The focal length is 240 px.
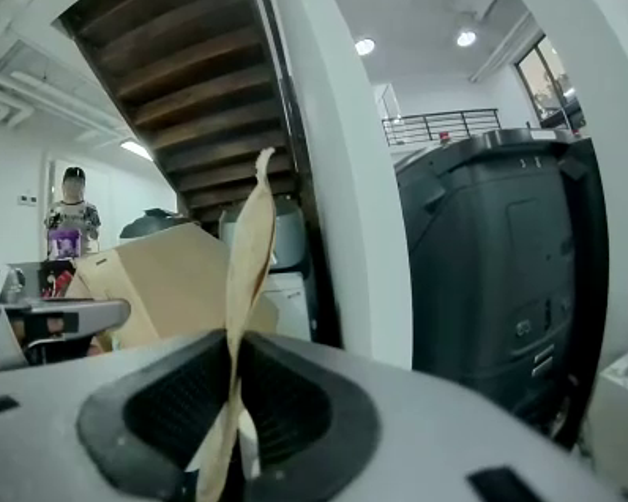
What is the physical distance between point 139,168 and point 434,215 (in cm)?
376.1

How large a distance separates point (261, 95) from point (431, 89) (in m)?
6.17

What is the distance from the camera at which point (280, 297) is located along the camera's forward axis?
37.20 inches

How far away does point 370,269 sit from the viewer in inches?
21.03

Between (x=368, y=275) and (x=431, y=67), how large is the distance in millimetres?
7029

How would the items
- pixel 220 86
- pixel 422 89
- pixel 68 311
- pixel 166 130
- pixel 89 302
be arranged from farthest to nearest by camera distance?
pixel 422 89 → pixel 166 130 → pixel 220 86 → pixel 89 302 → pixel 68 311

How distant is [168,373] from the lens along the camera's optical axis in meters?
0.07

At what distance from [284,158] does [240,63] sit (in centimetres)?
91.0

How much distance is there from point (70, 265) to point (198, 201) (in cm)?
186.0

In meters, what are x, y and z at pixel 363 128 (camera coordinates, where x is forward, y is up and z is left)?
(0.511, 0.270, -0.124)

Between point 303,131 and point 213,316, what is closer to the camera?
point 213,316

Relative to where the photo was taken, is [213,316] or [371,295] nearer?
[213,316]

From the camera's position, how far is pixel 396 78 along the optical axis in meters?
5.61

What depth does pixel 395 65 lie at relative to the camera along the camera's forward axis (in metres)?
5.15

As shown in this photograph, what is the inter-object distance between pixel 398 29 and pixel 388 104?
219.8cm

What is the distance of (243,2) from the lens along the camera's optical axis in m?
0.90

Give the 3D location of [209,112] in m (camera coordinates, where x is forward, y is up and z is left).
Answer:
(1.542, 1.092, 0.778)

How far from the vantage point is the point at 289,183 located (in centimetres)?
230.1

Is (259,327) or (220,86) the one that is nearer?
(259,327)

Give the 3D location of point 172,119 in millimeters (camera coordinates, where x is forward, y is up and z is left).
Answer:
(1468, 1049, 1074)

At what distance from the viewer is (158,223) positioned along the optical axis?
1.23 m

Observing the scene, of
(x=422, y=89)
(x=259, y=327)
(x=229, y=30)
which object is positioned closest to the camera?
(x=259, y=327)

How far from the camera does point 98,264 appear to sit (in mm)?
283
